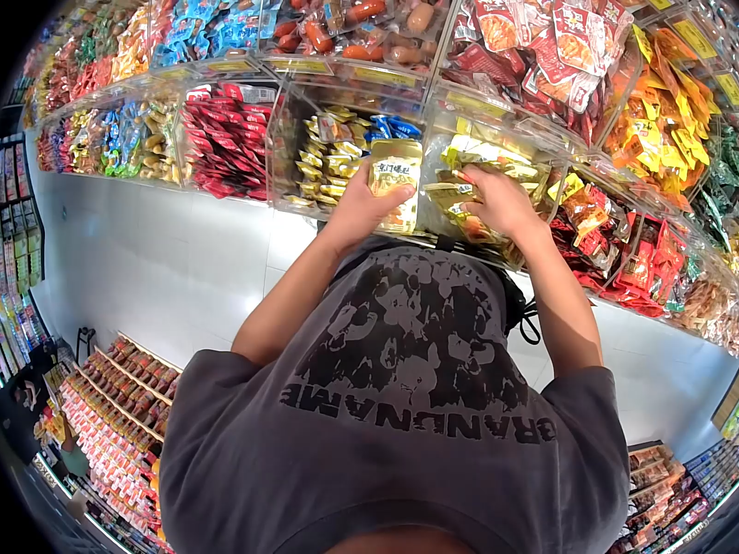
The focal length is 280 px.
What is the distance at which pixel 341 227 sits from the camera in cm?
35.3

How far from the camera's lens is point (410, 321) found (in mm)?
297

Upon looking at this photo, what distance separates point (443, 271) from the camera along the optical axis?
0.383 metres

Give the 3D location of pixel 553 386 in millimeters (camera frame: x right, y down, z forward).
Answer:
(225, 138, 277)

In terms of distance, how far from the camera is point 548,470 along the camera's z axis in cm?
14.0

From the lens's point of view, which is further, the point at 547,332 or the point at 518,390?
the point at 547,332

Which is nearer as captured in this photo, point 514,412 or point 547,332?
point 514,412

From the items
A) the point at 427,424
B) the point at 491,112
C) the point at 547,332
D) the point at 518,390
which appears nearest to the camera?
the point at 427,424

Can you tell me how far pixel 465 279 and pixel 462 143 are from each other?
0.265 m

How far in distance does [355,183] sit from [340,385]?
25.8 cm

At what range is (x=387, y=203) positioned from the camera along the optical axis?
0.359 metres

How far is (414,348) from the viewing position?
0.264 m

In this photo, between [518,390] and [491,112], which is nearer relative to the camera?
[518,390]

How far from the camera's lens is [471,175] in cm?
39.6

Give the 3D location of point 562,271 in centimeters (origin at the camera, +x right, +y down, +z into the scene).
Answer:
(25.7, -0.7, 31.6)

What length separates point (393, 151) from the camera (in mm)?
334

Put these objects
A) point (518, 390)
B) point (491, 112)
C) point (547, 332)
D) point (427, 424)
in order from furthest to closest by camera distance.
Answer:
point (547, 332) > point (491, 112) > point (518, 390) > point (427, 424)

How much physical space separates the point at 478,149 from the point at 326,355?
45.4 centimetres

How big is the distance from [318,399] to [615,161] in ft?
1.485

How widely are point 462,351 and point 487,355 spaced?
0.025 meters

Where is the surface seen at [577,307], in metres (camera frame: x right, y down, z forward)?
(0.277, 0.042, 0.301)

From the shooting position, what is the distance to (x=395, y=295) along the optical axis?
12.55 inches

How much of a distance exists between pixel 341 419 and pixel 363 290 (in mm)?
168
